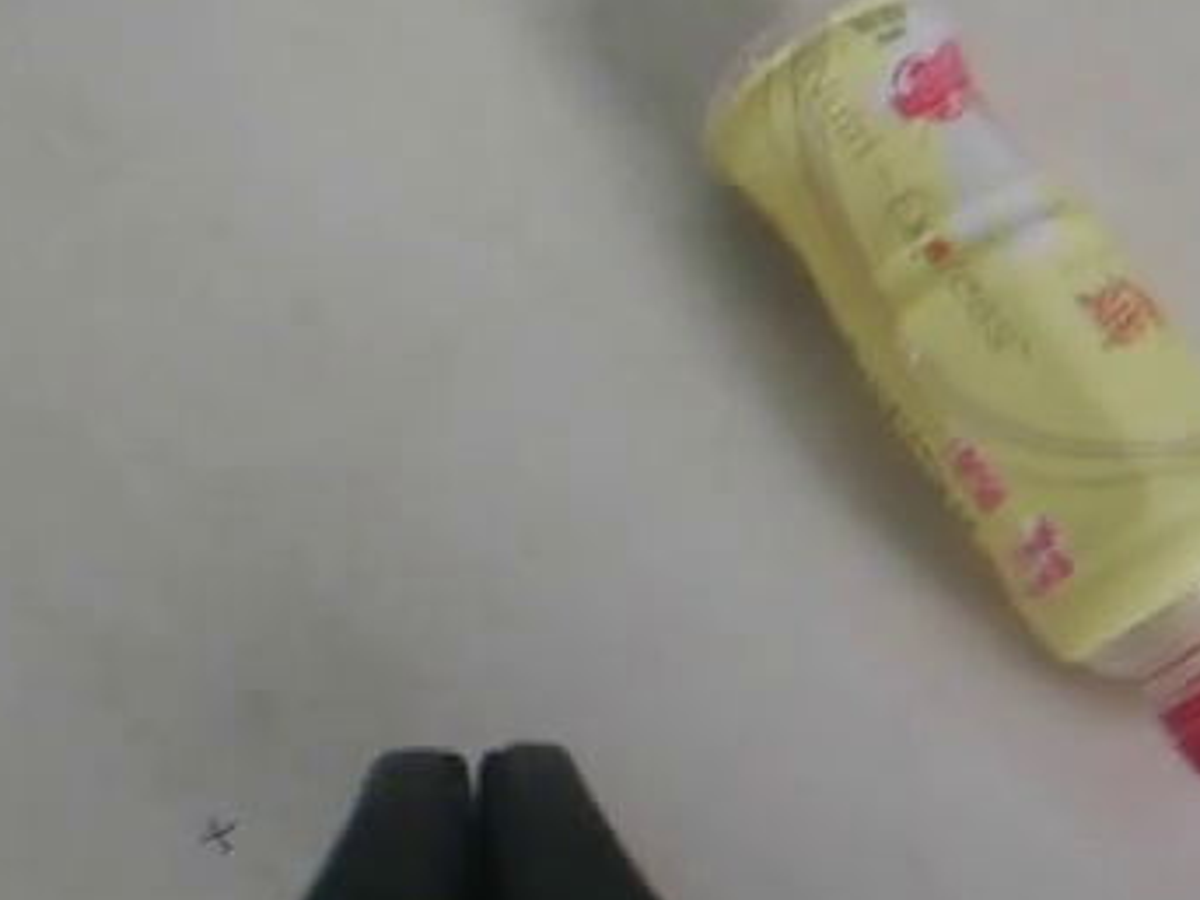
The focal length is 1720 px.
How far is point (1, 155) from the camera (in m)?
0.49
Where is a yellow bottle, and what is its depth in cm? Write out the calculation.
Pixel: (1016, 383)
Opposite edges: (924, 468), (1162, 308)
Apparent size = √((1162 − 924)² + (468 − 308)²) = 287 px
Actual size ≈ 6.5 cm
Depth = focal length × actual size ÷ apparent size = 1720 × 6.5 ÷ 287 = 39.0 cm
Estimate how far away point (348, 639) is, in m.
0.44
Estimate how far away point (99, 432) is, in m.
0.46
